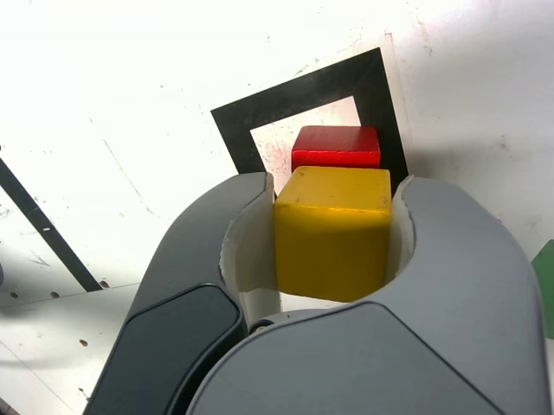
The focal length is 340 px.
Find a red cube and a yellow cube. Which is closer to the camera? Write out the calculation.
Red cube: at (324, 146), depth ≈ 16.1 cm
Yellow cube: at (331, 211), depth ≈ 11.5 cm
Compare the depths: 11.5 < 16.1
Answer: yellow cube
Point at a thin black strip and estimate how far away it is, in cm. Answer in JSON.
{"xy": [87, 283], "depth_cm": 29.9}
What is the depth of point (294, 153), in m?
0.16
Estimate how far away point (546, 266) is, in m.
0.19
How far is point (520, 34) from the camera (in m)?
0.15
